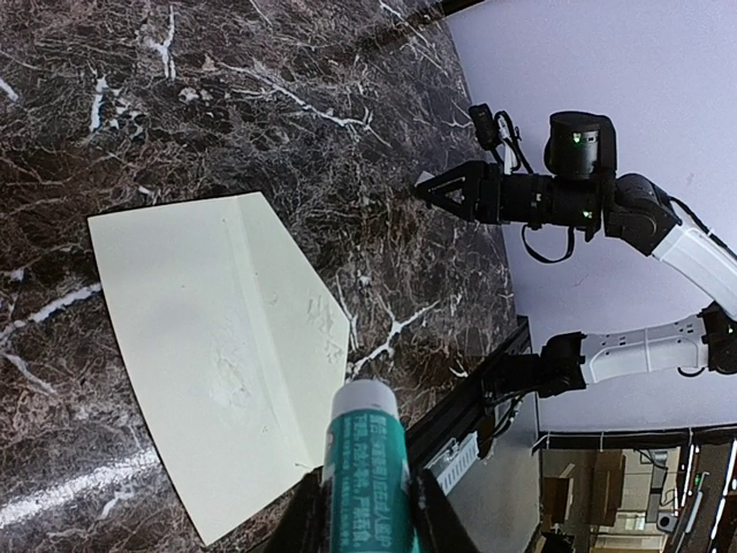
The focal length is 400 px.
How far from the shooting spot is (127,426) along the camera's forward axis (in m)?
0.189

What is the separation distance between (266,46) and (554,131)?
0.289 m

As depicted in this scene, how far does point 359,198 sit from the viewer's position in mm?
384

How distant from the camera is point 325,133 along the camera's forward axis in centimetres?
35.6

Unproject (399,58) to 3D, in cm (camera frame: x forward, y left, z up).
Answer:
(49.6, -5.7, 30.9)

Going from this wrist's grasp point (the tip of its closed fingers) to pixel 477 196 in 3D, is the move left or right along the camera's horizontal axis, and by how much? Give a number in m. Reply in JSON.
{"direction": "right", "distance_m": 0.124}

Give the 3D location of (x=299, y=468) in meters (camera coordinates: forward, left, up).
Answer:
(0.280, 0.045, -0.147)

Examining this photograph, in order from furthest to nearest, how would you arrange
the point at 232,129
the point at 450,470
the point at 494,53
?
the point at 494,53 → the point at 450,470 → the point at 232,129

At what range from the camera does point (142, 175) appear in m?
0.216

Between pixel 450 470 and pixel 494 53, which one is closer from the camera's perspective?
pixel 450 470

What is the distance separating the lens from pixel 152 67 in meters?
0.221

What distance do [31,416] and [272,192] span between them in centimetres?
22.9

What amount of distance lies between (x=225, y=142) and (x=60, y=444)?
0.745 feet

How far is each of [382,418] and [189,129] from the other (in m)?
0.235

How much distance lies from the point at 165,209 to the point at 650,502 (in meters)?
1.027

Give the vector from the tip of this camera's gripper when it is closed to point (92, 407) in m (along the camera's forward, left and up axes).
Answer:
(0.083, 0.148, -0.017)

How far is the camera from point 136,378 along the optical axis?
0.648 feet

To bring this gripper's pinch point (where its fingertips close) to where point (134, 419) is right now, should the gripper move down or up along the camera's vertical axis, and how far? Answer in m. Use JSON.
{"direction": "down", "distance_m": 0.028}

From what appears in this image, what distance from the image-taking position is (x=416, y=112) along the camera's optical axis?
0.508m

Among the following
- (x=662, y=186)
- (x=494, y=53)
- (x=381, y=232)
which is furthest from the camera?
(x=494, y=53)

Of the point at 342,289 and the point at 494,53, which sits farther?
the point at 494,53

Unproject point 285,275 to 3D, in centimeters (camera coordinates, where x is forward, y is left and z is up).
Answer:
(29.0, 5.4, 0.2)

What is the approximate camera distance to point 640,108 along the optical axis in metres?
0.574

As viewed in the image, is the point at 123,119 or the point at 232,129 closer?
the point at 123,119

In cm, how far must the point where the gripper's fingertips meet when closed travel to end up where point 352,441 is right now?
1.3

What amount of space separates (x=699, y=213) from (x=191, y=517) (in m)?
0.856

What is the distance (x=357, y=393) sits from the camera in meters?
0.114
